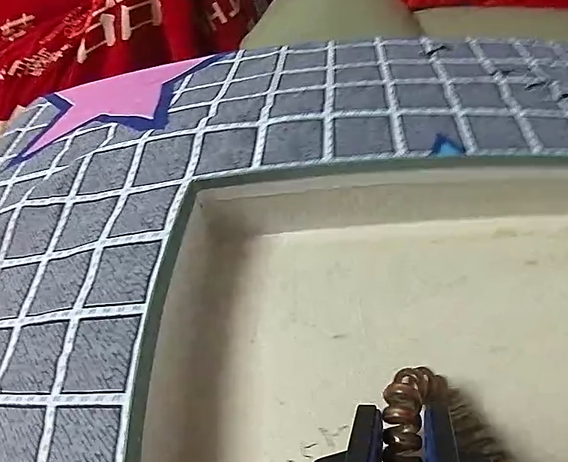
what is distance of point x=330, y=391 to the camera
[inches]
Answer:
I'd estimate 5.8 inches.
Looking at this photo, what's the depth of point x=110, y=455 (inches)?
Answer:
It's about 5.8 inches away.
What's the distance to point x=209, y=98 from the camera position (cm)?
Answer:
Maybe 32.5 centimetres.
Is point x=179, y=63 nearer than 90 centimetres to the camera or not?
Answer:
yep
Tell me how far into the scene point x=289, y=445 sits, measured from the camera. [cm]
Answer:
That's 13.7 centimetres.
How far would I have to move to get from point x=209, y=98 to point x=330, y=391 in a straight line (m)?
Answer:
~0.242 metres
